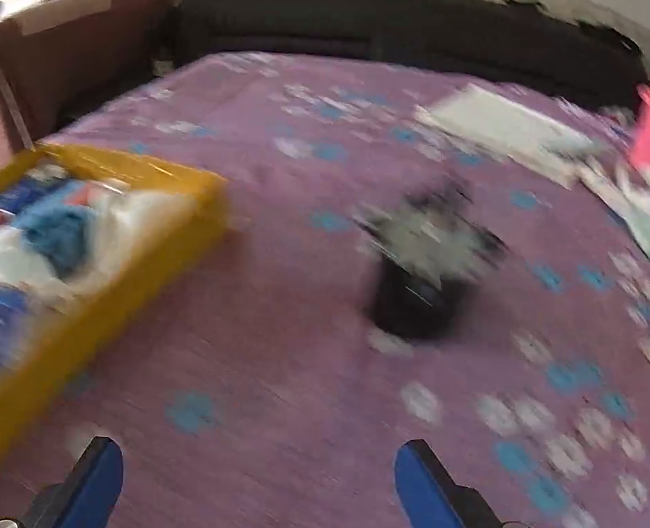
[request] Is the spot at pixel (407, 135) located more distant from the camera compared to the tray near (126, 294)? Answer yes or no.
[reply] Yes.
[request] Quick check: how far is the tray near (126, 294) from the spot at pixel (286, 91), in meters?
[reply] Looks like 0.420 meters.
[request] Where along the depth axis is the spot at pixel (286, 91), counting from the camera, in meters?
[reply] About 0.546 meters from the camera.
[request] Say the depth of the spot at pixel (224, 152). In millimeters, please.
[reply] The camera is 394 millimeters from the spot at pixel (224, 152).
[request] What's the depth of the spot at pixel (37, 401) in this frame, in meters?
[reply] 0.171 meters or so.
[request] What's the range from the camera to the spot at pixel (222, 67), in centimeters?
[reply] It's roughly 64.7 centimeters from the lens.
